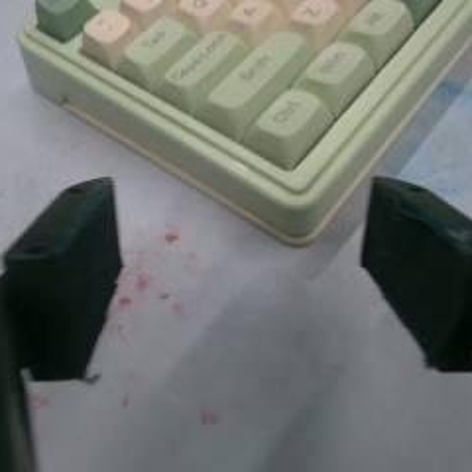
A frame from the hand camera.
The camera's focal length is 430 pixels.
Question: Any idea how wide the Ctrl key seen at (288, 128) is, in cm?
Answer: About 2.2 centimetres.

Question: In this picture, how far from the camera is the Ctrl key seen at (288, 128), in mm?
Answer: Close to 119 millimetres.

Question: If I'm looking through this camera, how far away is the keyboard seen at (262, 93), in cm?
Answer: That's 12.8 centimetres.

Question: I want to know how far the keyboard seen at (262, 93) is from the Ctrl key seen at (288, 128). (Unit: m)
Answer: Just about 0.017 metres.

